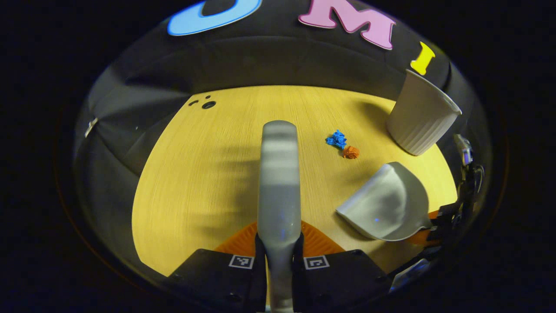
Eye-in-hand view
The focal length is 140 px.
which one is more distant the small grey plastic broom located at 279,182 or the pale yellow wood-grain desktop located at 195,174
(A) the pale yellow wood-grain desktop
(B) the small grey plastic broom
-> A
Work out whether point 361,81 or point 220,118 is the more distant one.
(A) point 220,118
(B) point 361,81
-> B
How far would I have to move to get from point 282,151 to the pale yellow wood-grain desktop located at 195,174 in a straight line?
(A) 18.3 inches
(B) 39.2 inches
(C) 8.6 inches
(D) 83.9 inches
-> C
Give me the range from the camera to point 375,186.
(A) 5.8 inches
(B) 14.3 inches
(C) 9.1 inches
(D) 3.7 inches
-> C
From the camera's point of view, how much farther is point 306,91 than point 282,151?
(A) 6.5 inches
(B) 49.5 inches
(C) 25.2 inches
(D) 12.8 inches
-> D
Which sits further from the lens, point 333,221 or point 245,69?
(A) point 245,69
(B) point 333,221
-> A
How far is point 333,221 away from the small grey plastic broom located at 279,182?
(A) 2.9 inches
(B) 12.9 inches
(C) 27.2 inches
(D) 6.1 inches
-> D
